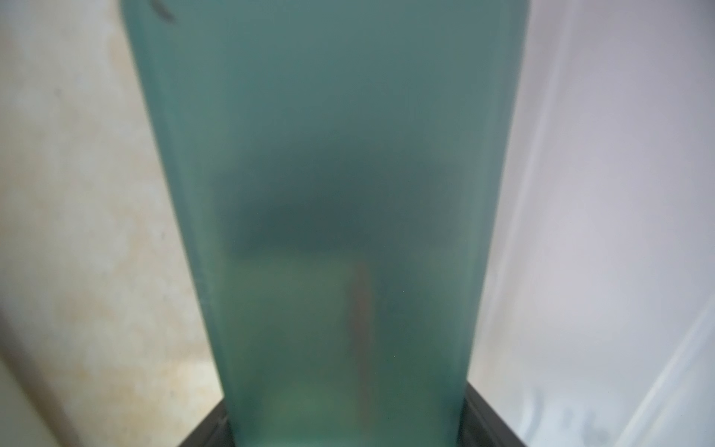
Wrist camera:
Depth to the point at (x=555, y=116), please. I need it in meters. Format: JSON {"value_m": 0.076}
For this image, determine the depth of the point at (x=526, y=141). I need it in meters. Format: JSON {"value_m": 0.078}
How far does the point at (x=142, y=310) lie from the point of view of this shot (meters)? Format: JSON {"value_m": 0.091}
How far does the point at (x=144, y=348) lie from the point of view of this shot (meters)? Format: JSON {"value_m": 0.096}
Say the depth of the point at (x=76, y=405). I need it in meters. Format: JSON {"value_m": 0.103}
What depth does the camera see the point at (x=146, y=129) at (meters)? Format: JSON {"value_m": 0.072}
